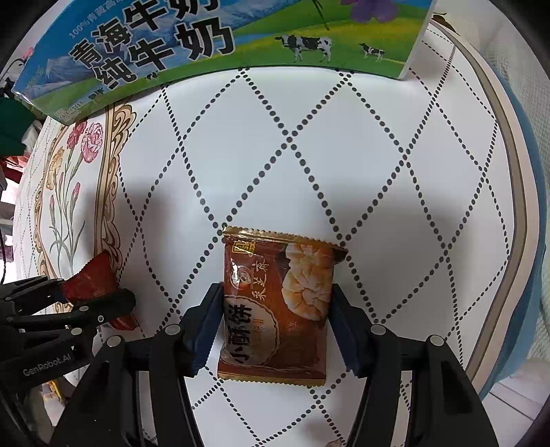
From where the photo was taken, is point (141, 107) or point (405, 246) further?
point (141, 107)

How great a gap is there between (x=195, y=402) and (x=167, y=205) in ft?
0.520

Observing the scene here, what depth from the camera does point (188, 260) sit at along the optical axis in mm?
123

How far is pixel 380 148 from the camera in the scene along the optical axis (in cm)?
10.4

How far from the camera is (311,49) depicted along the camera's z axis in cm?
9.0

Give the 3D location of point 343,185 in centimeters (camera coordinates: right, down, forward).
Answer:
(3.6, -2.4, 10.7)

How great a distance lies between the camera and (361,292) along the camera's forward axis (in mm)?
106

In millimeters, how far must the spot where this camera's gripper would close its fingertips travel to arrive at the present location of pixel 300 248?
43

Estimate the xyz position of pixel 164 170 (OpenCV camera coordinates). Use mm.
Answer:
(-76, -41, 127)

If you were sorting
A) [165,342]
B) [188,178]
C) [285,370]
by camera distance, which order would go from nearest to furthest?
[165,342]
[285,370]
[188,178]

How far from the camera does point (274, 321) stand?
97 millimetres

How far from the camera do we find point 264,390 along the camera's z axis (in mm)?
117

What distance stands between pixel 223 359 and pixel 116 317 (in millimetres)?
90

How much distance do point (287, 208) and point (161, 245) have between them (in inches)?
3.41

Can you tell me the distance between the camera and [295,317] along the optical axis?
0.097 meters

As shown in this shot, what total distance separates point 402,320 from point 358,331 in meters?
0.050

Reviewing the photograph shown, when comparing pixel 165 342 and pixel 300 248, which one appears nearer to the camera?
pixel 165 342

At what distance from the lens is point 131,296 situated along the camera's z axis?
0.131 m

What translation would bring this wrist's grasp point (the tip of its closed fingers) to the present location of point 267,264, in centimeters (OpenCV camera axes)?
(-0.5, -2.1, -3.1)

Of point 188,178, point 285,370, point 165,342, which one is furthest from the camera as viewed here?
point 188,178

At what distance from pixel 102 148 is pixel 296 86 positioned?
0.604ft

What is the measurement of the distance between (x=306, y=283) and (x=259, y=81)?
12.6 cm

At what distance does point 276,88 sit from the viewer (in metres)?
0.113

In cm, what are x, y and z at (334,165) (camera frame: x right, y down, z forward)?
(3.1, -3.5, 10.8)

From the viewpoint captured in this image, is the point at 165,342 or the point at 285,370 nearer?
the point at 165,342

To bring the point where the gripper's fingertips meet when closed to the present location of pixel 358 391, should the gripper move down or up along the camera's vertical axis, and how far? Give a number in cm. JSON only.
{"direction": "down", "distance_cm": 7.3}

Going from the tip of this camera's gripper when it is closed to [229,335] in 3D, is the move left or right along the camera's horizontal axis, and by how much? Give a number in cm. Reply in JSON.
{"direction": "left", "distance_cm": 2.5}
